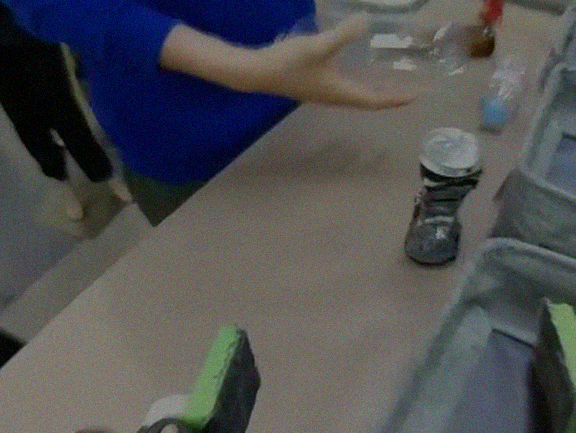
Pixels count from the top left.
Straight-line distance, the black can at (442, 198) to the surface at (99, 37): 36.2 centimeters.
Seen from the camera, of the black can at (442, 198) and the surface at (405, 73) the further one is the surface at (405, 73).
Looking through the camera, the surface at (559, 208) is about 41.0 centimeters away.
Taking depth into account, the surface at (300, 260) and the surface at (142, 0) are 33.3 centimeters apart.
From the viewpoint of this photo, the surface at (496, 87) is 66.9 centimeters away.
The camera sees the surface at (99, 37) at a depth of 47.9 centimeters.
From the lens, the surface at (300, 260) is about 51.2 centimeters away.
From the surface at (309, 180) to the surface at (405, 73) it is 16.5 centimeters.
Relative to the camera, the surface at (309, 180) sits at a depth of 59.6 centimeters.
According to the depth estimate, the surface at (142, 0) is 53.7 centimeters from the camera.
